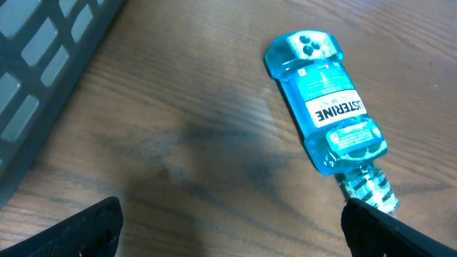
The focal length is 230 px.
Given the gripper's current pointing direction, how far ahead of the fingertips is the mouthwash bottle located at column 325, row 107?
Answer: Close to 11.5 cm.
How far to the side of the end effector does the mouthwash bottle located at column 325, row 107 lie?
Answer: Something like 8.2 cm right.
